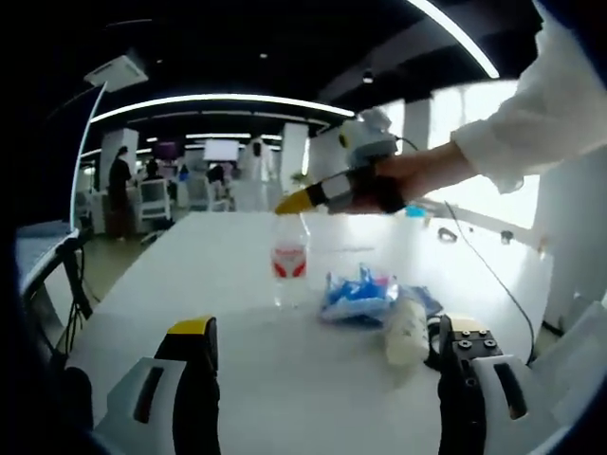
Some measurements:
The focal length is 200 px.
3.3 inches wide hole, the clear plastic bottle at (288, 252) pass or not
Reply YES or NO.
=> YES.
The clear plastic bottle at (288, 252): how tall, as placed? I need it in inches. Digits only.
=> 6.1
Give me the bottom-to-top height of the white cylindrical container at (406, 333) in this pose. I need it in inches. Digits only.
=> 2.7
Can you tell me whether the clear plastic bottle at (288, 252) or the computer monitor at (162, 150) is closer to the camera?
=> clear plastic bottle
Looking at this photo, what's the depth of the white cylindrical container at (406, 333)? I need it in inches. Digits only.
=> 8.0
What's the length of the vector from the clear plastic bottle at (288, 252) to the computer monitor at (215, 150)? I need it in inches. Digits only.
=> 132.5
